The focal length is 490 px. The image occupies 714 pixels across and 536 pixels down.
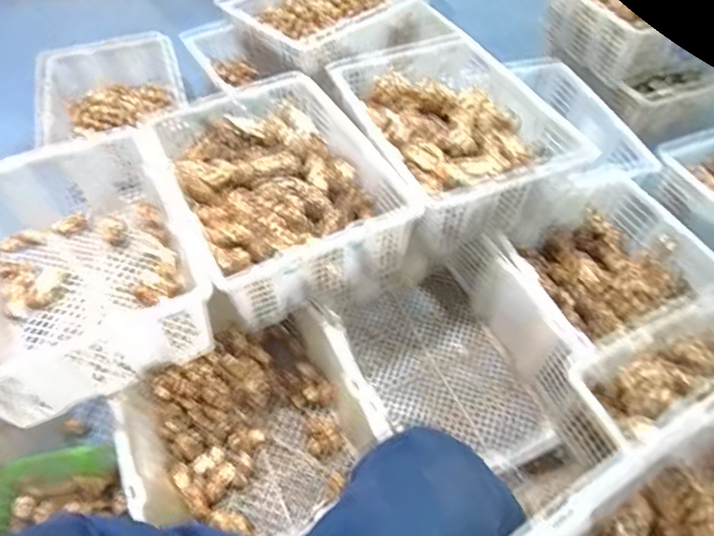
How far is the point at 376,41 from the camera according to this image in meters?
1.22

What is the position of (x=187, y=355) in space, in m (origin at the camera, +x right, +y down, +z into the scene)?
(-0.277, 0.143, 0.800)

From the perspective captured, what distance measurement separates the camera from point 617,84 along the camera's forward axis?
4.021ft

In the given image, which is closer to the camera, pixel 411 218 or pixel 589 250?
pixel 411 218

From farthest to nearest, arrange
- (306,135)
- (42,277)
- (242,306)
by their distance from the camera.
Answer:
(306,135) > (42,277) > (242,306)

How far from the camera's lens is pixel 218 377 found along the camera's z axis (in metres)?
0.93

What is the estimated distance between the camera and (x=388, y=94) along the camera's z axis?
1075 mm

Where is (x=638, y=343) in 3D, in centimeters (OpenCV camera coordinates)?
(37.1, 9.9, 64.8)

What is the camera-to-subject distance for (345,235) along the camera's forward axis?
2.527 ft

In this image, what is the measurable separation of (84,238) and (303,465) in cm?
60.4

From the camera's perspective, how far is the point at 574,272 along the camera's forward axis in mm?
976

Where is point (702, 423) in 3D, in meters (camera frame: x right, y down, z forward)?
(0.287, 0.129, 0.408)

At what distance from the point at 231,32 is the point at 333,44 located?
49.5 cm

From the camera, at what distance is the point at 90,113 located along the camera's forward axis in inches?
54.07

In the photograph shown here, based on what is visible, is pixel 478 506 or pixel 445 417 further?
pixel 445 417

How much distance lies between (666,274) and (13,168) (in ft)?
4.05

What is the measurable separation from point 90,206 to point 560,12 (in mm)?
1269

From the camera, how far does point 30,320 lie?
0.84 m

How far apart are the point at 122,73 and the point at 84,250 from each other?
741mm

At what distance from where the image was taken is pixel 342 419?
87.8 cm

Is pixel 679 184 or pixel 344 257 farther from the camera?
pixel 679 184

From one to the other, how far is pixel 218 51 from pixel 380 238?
1004 mm

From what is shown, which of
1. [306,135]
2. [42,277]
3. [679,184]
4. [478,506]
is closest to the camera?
[478,506]
